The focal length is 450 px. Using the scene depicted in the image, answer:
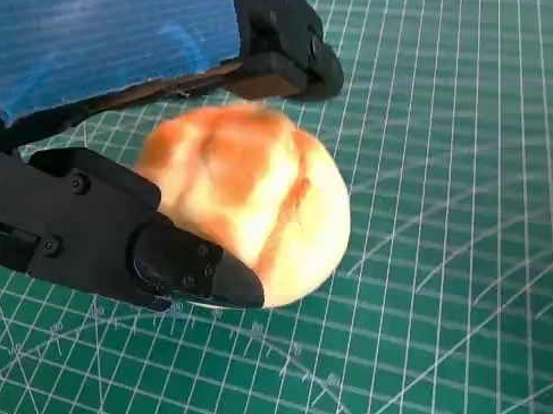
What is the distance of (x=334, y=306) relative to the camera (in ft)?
0.531

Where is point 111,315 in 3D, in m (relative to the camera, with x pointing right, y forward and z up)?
(-0.061, 0.163, -0.040)

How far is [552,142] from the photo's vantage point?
19.2 centimetres

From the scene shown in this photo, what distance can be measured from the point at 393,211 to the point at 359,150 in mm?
32

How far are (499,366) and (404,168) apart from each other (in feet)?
0.265

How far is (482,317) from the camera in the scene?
0.158 metres

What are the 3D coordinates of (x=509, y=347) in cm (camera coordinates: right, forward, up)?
(7.7, 15.2, -4.6)

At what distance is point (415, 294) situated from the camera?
6.40 inches

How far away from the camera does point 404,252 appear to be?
17.1 centimetres

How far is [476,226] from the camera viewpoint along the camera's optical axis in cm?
17.5

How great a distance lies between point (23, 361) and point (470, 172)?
18.7cm

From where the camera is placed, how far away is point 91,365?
155 mm

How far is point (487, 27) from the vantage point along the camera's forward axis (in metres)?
0.229

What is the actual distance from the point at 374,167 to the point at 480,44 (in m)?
0.094

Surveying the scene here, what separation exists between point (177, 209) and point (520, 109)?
0.160m

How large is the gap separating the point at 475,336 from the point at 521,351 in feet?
0.048

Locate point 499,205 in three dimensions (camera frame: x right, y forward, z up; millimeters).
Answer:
(87, 178, 1)

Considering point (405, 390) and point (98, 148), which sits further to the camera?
point (98, 148)

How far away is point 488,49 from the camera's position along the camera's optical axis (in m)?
0.221
